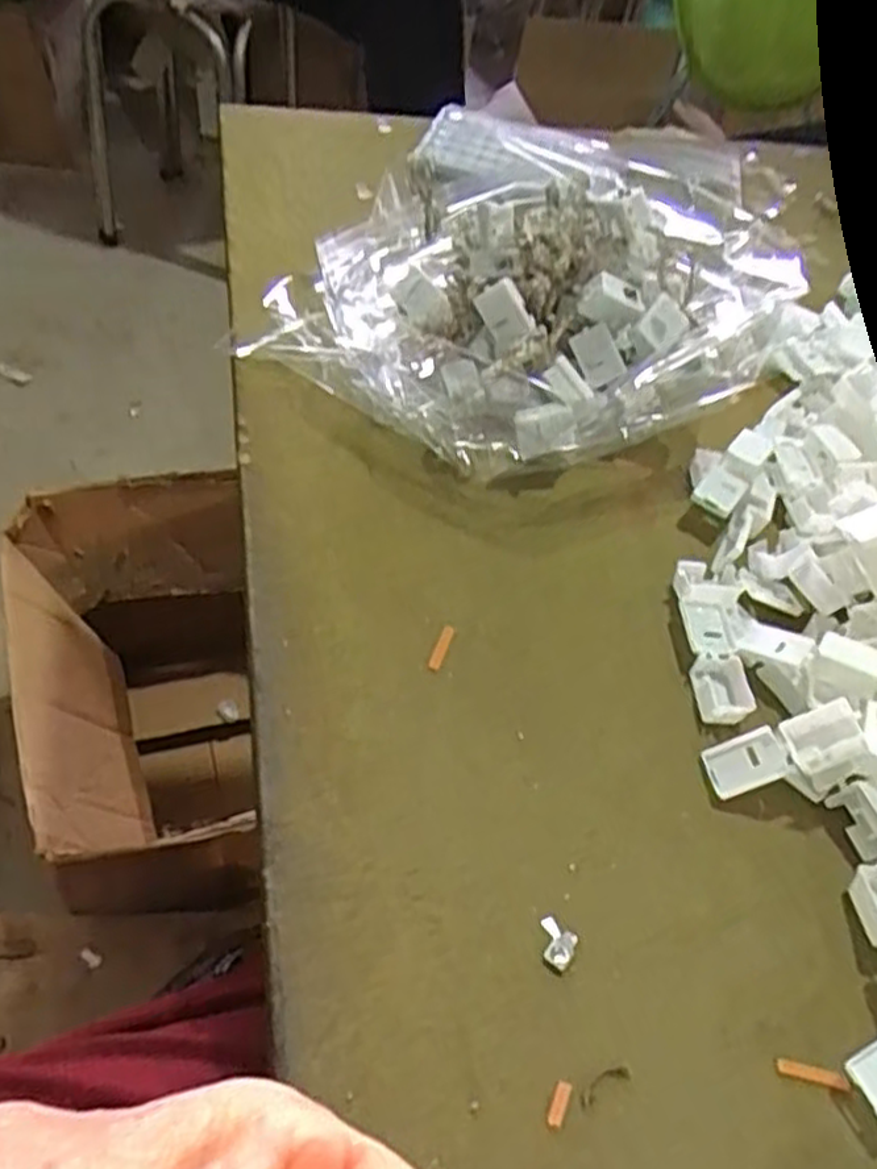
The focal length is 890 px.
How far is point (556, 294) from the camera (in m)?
0.40
